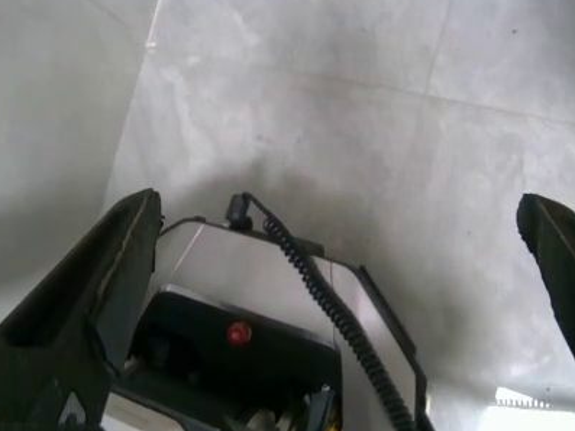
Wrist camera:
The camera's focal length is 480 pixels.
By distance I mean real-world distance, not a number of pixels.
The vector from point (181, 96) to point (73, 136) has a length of 21.6 cm.
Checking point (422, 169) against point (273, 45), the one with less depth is point (422, 169).
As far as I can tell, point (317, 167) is 83.8 cm from the camera.
